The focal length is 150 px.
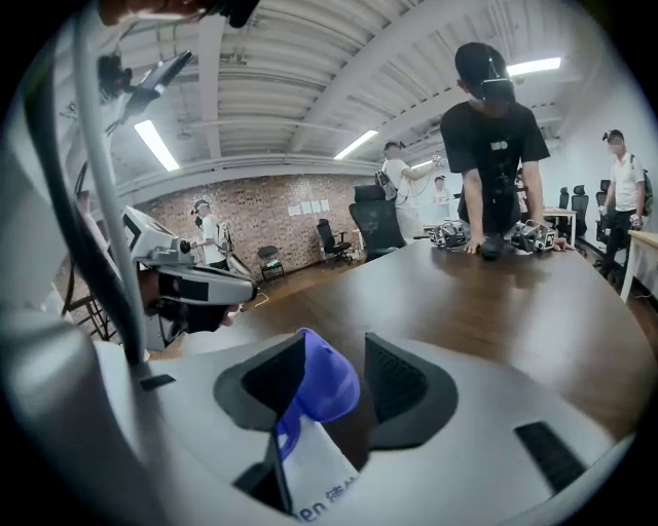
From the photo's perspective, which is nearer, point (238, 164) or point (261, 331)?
point (261, 331)

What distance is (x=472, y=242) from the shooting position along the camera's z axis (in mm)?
487

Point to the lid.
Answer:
[323, 386]

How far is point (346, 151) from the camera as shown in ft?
8.96

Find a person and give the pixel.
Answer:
[495, 143]

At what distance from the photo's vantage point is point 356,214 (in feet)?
4.11

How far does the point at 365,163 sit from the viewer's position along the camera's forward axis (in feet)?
12.98

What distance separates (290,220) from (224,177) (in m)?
1.72

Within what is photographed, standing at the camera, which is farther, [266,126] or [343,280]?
[266,126]

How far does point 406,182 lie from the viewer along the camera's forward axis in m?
1.41

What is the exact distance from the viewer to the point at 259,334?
0.29m

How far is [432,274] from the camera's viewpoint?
1.284 ft

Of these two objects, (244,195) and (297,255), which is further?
(297,255)

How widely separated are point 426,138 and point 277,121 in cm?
341.6

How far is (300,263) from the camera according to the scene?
3.75m

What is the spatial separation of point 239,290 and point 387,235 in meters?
1.31

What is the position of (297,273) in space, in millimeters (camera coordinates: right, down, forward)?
(-752, 361, 3507)

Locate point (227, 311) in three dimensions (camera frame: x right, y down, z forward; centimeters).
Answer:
(-12.9, 6.8, 16.9)

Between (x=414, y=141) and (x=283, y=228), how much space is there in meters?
4.07
